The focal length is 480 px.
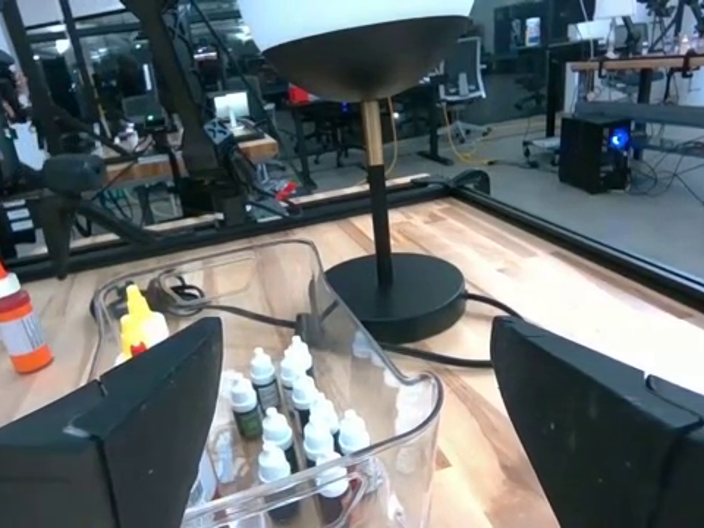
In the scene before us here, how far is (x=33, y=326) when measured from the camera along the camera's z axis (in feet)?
1.441

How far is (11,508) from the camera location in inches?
1.63

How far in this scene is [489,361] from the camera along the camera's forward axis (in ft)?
1.257

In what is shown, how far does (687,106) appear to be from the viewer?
9.720 ft

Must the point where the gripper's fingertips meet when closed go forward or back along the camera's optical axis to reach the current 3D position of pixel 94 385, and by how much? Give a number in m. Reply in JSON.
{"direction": "back", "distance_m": 0.039}

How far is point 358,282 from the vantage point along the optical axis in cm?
49.6

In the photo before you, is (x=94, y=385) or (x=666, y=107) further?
(x=666, y=107)

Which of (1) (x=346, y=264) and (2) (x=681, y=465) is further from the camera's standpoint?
(1) (x=346, y=264)

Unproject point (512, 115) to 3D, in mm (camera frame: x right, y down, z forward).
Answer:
(1430, -1331, 4349)

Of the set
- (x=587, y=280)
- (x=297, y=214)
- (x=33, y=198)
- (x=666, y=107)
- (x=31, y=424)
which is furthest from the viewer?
(x=666, y=107)

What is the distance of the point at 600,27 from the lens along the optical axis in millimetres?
3279

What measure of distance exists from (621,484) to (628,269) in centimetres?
48.8

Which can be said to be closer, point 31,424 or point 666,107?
point 31,424

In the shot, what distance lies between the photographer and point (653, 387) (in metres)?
0.076

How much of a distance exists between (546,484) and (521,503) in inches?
7.72

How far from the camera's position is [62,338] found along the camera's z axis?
19.86 inches

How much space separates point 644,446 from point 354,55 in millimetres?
330

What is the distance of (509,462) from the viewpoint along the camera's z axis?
0.292m

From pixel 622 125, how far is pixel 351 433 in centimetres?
360.4

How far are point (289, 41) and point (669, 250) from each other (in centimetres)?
267.9

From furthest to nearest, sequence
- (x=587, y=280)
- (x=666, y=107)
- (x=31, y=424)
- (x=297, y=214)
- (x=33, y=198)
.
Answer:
(x=666, y=107)
(x=297, y=214)
(x=587, y=280)
(x=33, y=198)
(x=31, y=424)

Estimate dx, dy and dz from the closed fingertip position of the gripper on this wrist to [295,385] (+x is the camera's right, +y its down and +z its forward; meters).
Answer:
(-0.040, 0.056, 0.184)

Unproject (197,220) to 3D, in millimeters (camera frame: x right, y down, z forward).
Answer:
(-260, -72, 789)

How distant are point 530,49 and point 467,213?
3991mm

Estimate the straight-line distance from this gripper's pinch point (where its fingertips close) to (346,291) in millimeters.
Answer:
373

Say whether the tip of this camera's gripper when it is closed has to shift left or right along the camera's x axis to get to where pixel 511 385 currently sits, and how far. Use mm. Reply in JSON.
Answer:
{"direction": "right", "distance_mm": 31}

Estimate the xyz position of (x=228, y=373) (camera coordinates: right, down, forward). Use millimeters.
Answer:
(-106, 93, 401)
